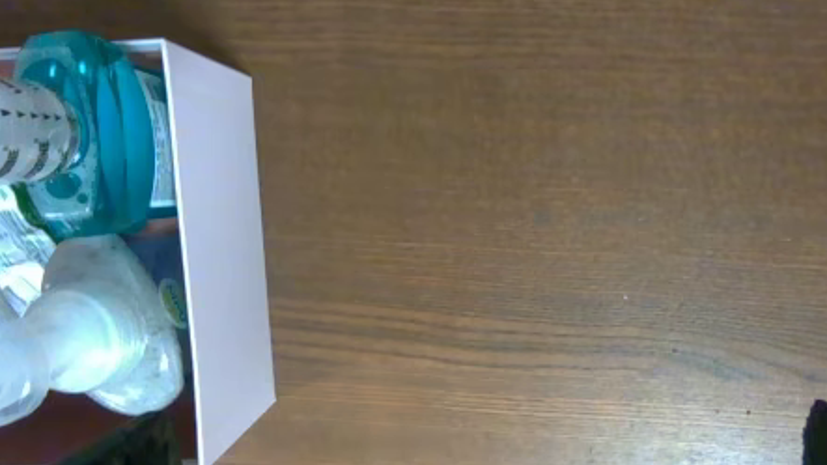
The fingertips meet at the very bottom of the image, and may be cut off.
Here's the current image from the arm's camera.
**In gripper-forward terms, how far away is the teal mouthwash bottle from the tips (cm)?**
12.2 centimetres

**Looking at the image, does the teal mouthwash bottle sit to the right of the end effector?**
No

**What up/down adjustment of the end effector, in its own frame, centers it on the teal mouthwash bottle (cm)?**
Up 1.6 centimetres

